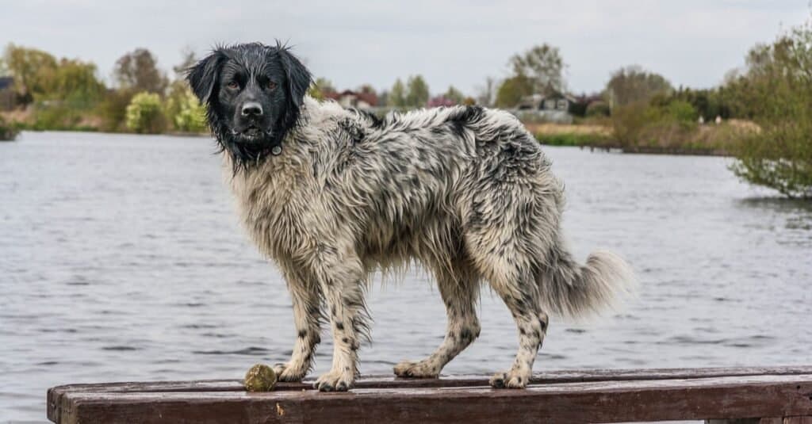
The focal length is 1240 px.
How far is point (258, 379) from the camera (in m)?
6.977
